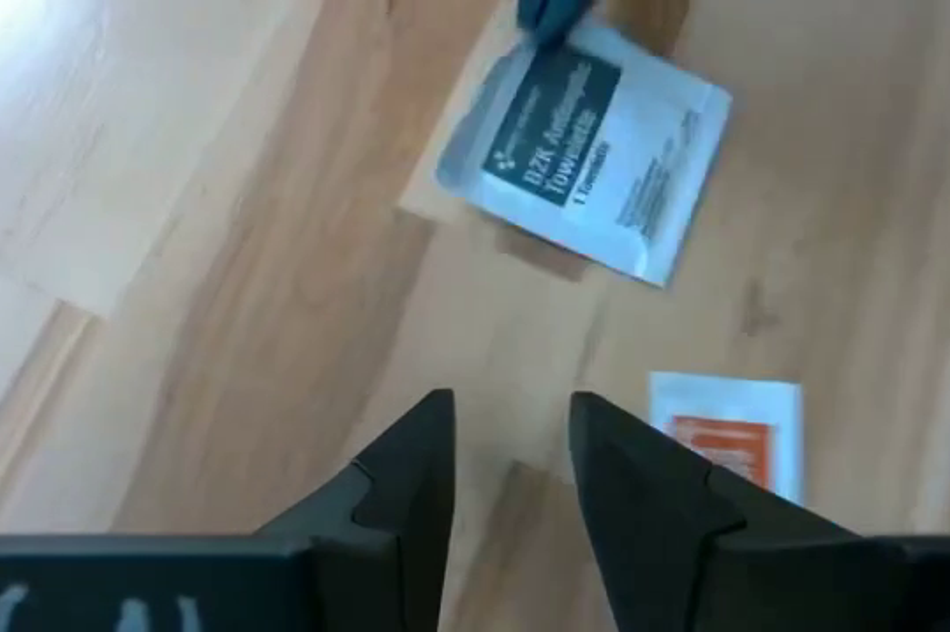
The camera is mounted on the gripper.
Robot self-check: advance 20 millimeters in gripper direction; still short of the dark label at [561, 102]?
Answer:
Yes.
How much should the claw move across and up or down to aim at the dark label at [561, 102]?
Answer:
Right: 10 millimeters / up: 58 millimeters.
Are you pointing at the packet at [580, 150] closely enough that the miss is under 30 millimeters?
Answer:
No.
How far is it, along the gripper's heading, from the fingertips to the packet at [580, 150]?
Answer:
36 millimeters.
